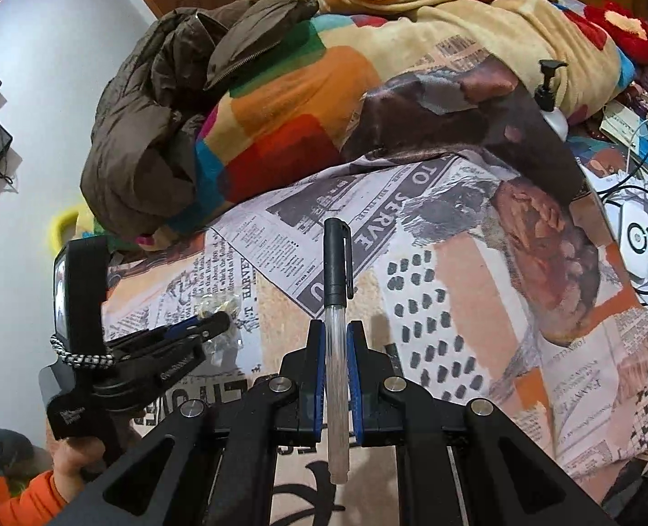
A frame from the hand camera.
Prompt: Say whether the spot at (190, 354) is located less than 300 mm from the camera that shot this. (yes/no)
Response: Yes.

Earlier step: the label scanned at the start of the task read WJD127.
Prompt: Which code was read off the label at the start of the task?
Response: The label read WJD127.

Prompt: Checking: how far is the pen at (337, 324) from the spot at (238, 327) (millimeters)? Digits only.
Response: 151

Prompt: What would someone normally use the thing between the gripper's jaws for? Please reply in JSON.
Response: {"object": "pen", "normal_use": "writing or drawing"}

Prompt: is the brown jacket at (157, 109) behind the pen at (337, 324) depth-wise
(yes/no)
Response: Yes.

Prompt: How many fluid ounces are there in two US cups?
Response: Two US cups hold 16 US fluid ounces.

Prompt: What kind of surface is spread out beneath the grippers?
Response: A newspaper-print sheet

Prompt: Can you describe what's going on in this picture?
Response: A black gripper holds a pen upright between its jaws above a newspaper-print sheet, with a colourful blanket and a brown jacket piled behind it and another hand-held device at the left.

Prompt: distance between the spot at (352, 136) and the brown jacket at (157, 109) (millimeters)? Digits only.
Response: 252

